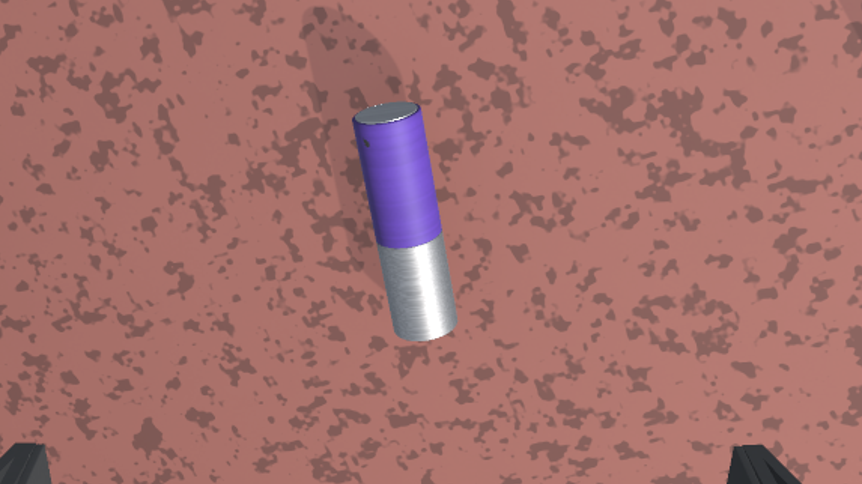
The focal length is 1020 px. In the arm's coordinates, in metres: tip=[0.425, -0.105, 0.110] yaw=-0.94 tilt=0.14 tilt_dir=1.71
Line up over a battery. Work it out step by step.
Battery: pixel (406, 220)
Where the gripper would land: (425, 281)
Offset right in the picture: about -0.004 m
Offset up in the picture: about 0.014 m
Picture right, in the arm's axes = (cos(yaw), sin(yaw)) = (cos(-0.94), sin(-0.94)) = (0.590, -0.808)
Picture up, in the arm's axes = (-sin(yaw), cos(yaw)) = (0.808, 0.590)
Move = offset right * picture right + offset up * picture up = -0.004 * (0.590, -0.808) + 0.014 * (0.808, 0.590) = (0.009, 0.011) m
New position = tip + move = (0.425, -0.105) + (0.009, 0.011) = (0.434, -0.094) m
Length of the move = sqrt(0.009^2 + 0.011^2) = 0.014 m
Lined up to begin with (within 0.02 m)? 0.014 < 0.02, so yes
